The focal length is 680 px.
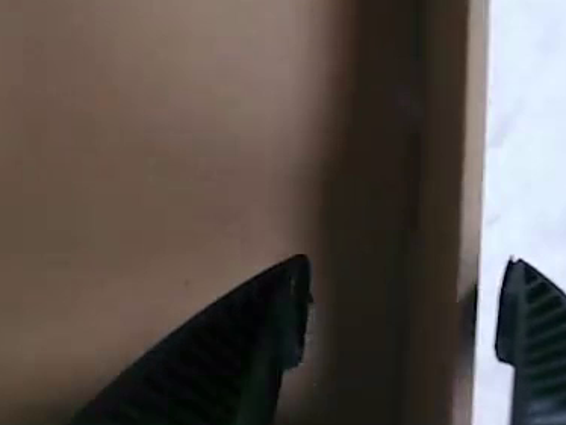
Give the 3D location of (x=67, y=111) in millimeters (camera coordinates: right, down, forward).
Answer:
(-57, -27, 189)

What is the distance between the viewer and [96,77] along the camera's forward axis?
191 millimetres

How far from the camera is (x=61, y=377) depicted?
0.179 meters

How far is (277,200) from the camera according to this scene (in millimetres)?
186

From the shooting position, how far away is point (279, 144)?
0.618 ft

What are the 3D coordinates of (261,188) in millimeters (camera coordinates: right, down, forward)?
(-6, -7, 186)

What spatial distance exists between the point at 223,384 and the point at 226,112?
0.342 feet

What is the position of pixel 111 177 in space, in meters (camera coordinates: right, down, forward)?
(-0.045, -0.009, 0.185)

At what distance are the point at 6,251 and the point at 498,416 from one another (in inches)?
5.35

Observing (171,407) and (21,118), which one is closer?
(171,407)

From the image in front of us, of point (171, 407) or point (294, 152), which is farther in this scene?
point (294, 152)

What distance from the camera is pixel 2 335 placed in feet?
0.595

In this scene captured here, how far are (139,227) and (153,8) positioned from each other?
0.062 meters

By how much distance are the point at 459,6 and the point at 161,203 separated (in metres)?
0.092

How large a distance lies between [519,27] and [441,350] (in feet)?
0.323

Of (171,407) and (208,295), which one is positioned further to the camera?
(208,295)

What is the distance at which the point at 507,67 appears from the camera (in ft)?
0.600

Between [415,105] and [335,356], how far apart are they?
72 mm

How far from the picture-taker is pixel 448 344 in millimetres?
131

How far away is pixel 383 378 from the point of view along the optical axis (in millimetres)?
176

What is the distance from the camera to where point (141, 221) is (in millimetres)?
183
